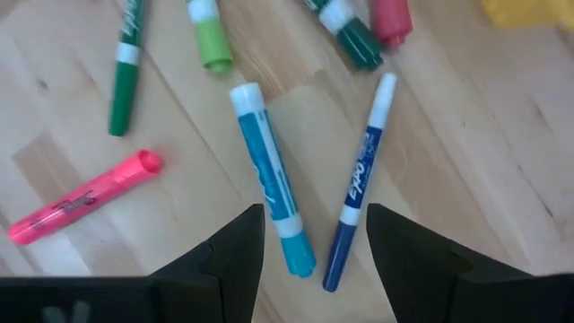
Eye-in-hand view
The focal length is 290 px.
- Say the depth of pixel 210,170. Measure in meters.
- 0.187 meters, roughly.
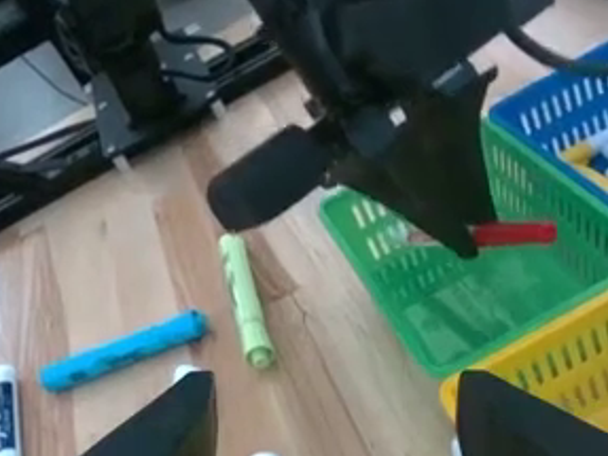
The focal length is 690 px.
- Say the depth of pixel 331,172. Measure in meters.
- 0.310 meters, roughly.
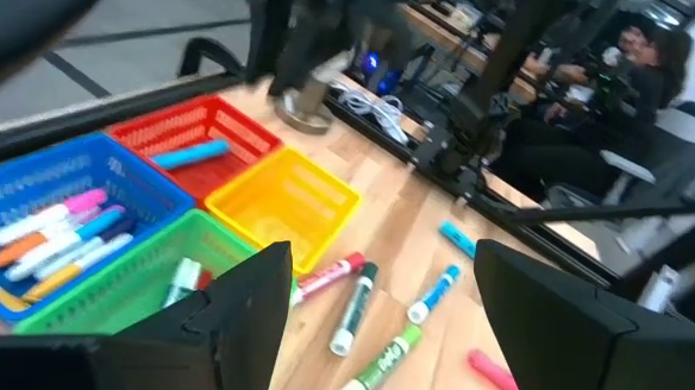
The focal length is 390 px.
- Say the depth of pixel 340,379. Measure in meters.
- 0.340 meters, roughly.
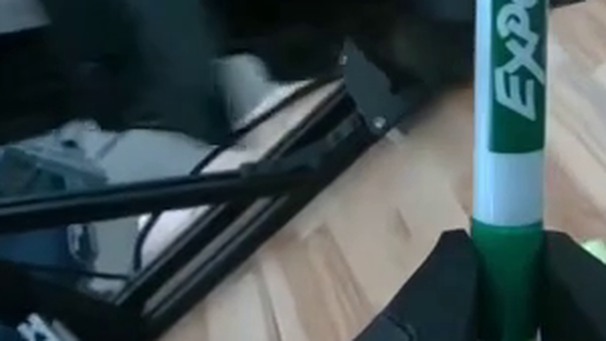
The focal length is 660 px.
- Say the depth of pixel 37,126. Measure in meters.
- 0.177 meters, roughly.
